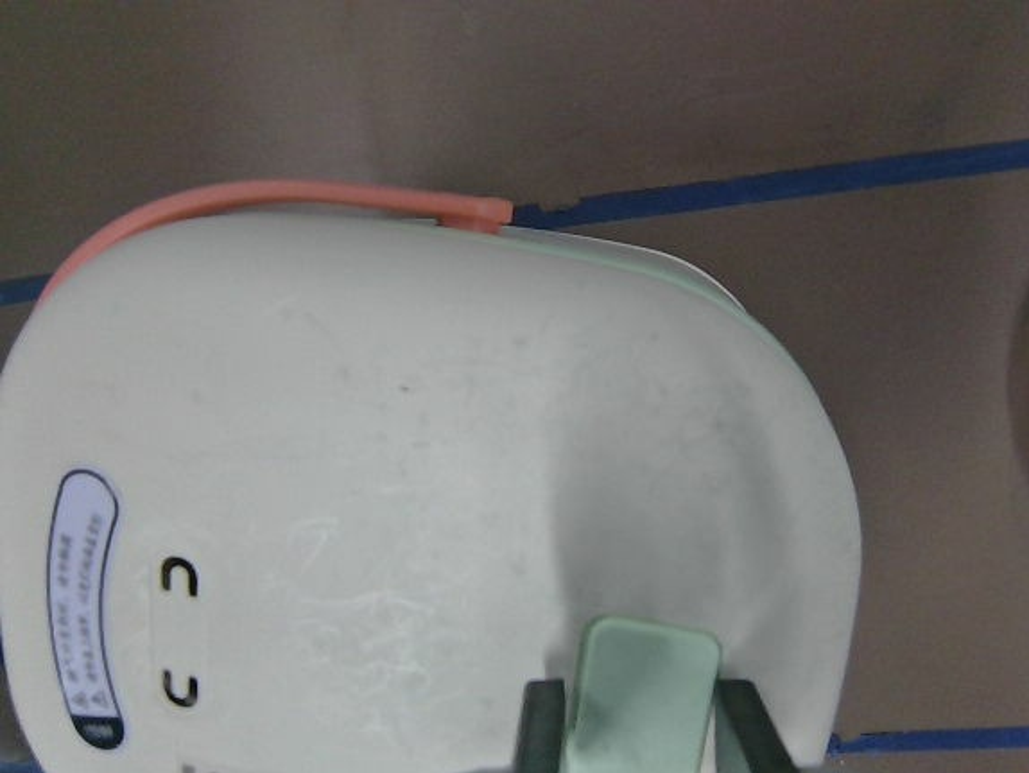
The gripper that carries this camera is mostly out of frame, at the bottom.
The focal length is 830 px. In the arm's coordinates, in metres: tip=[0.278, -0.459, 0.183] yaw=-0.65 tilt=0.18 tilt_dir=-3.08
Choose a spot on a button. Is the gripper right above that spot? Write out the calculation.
Button: at (639, 696)
Where the gripper would land: (640, 734)
Gap right in the image ~ 0.000 m
Gap up in the image ~ 0.009 m
Image right, in the arm's axes = (cos(yaw), sin(yaw)) = (cos(-0.65), sin(-0.65)) = (0.796, -0.605)
Image up, in the arm's axes = (-sin(yaw), cos(yaw)) = (0.605, 0.796)
Move = gap right * image right + gap up * image up = 0.000 * (0.796, -0.605) + 0.009 * (0.605, 0.796) = (0.005, 0.007) m
Target = tip + move = (0.278, -0.459) + (0.005, 0.007) = (0.283, -0.452) m
Distance to move = sqrt(0.005**2 + 0.007**2) = 0.009 m
Lined up (within 0.02 m)? 0.009 < 0.02, so yes
